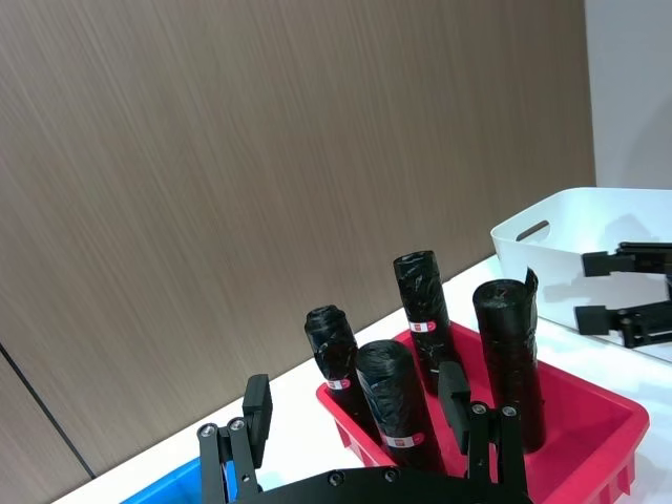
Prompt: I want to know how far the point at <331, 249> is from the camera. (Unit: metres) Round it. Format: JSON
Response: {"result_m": 0.61}

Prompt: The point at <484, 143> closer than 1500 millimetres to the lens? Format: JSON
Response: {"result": true}

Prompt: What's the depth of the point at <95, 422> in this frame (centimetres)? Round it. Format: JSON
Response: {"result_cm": 51}

